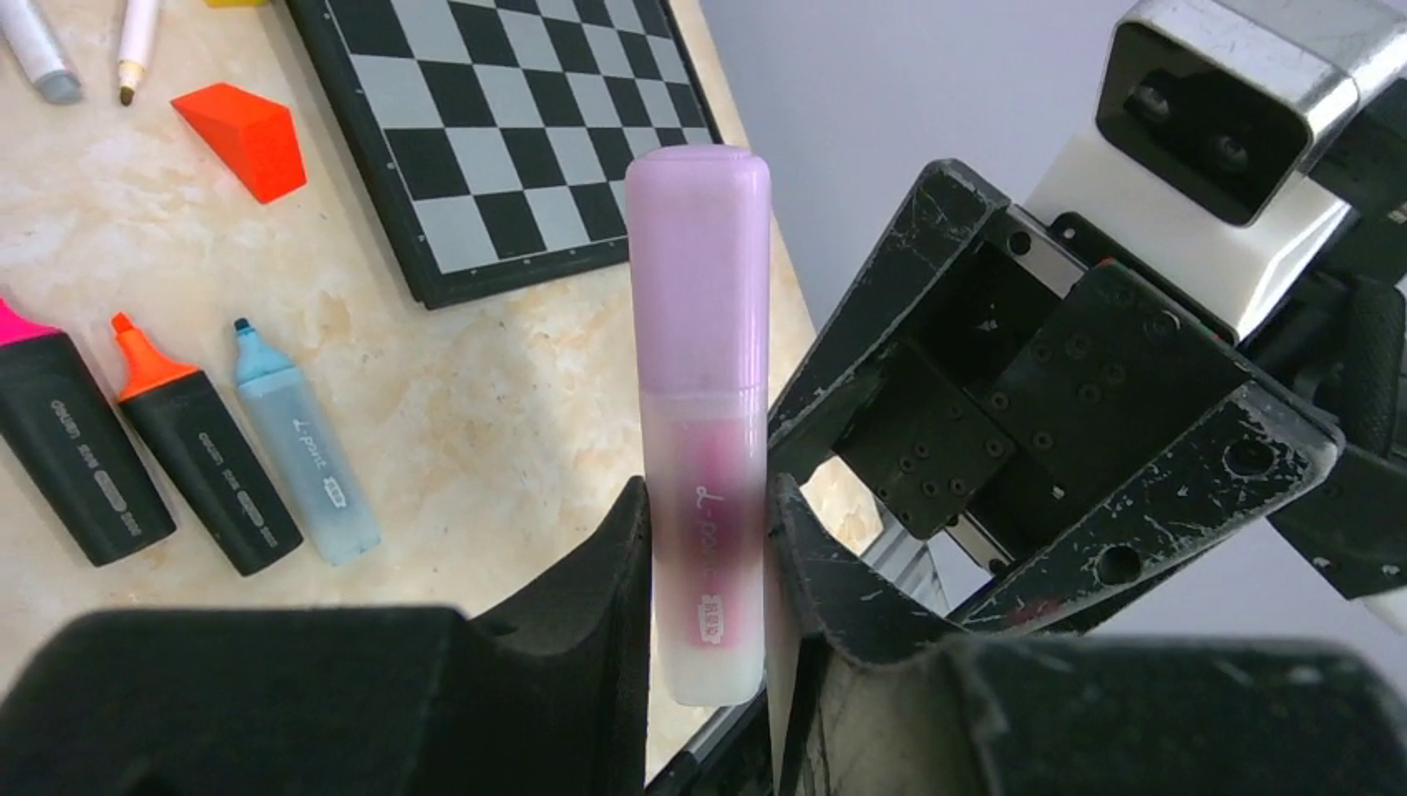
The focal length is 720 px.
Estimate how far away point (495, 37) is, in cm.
40.2
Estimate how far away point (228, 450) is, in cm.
25.6
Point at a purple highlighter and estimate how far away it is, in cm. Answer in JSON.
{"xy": [696, 186], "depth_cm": 11.4}
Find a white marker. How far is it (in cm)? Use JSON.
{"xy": [42, 57], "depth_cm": 24.5}
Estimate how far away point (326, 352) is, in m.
0.306
